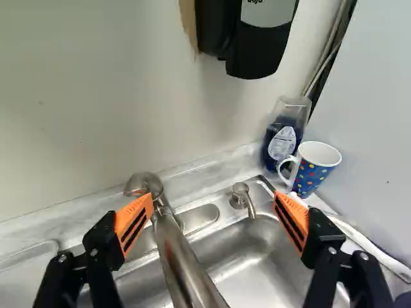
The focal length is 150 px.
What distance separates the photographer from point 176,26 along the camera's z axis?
226mm

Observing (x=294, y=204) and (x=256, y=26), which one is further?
(x=256, y=26)

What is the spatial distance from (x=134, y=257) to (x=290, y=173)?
43.3 centimetres

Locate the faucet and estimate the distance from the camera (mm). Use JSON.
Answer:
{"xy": [177, 257], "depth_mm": 154}

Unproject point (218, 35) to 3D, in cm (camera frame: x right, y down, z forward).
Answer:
(1.0, -16.5, 20.2)

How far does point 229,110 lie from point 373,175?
1.079ft

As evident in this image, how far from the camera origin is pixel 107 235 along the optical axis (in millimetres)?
112

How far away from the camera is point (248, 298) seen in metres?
0.43

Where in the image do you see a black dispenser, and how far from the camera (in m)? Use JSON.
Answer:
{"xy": [257, 42], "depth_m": 0.194}

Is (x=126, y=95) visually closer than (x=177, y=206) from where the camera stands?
Yes

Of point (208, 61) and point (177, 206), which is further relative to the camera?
point (177, 206)

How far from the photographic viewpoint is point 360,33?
260mm

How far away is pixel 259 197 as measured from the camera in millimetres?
441

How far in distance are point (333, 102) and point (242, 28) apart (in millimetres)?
284

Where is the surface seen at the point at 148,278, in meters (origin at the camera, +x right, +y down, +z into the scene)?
(-0.150, 0.284, 0.361)

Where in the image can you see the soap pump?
(242,198)

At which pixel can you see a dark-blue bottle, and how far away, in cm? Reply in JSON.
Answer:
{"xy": [282, 141], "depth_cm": 38.9}

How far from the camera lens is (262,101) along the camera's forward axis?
1.249 ft

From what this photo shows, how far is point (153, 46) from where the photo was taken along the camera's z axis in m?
0.23

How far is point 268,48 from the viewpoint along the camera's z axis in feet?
0.67
